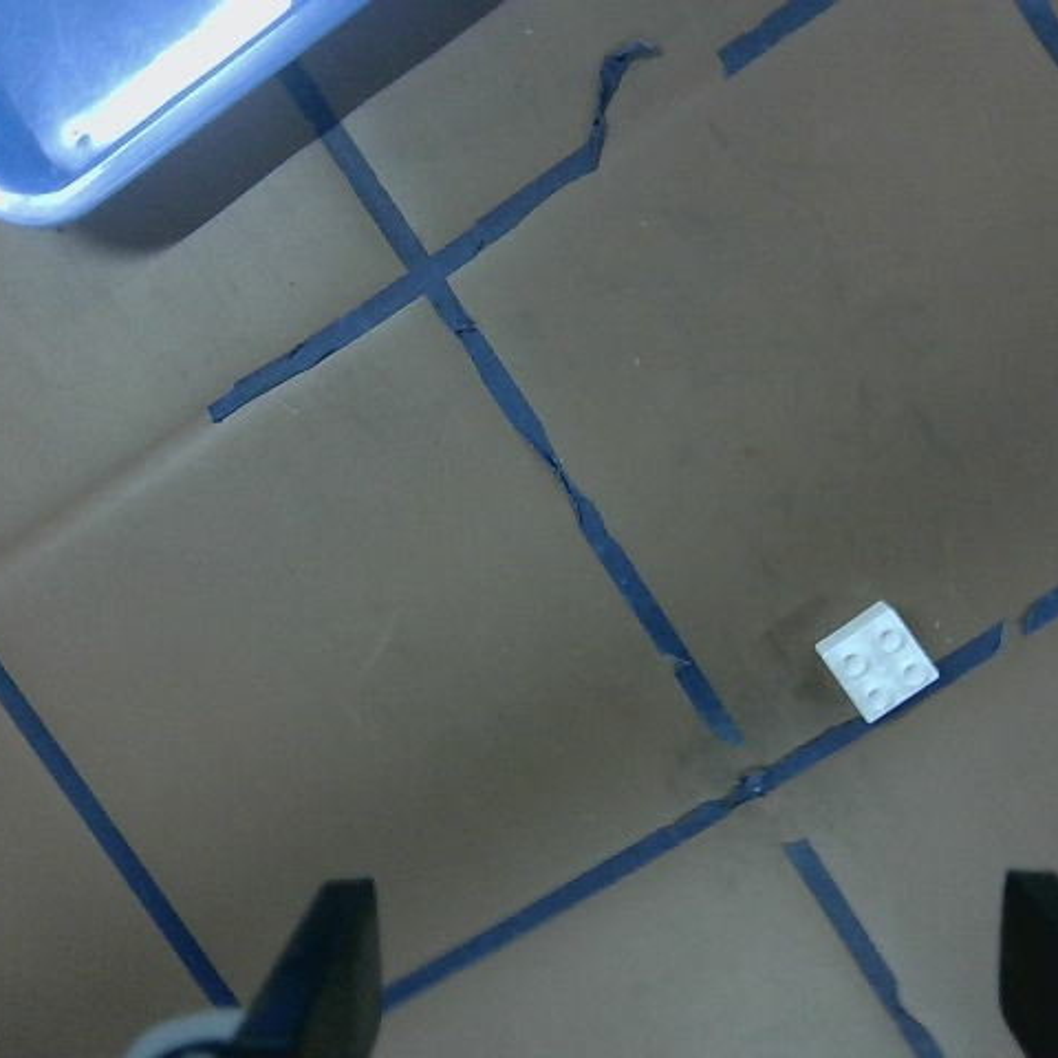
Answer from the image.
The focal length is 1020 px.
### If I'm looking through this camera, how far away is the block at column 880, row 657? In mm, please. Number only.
378

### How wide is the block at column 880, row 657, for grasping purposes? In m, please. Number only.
0.032

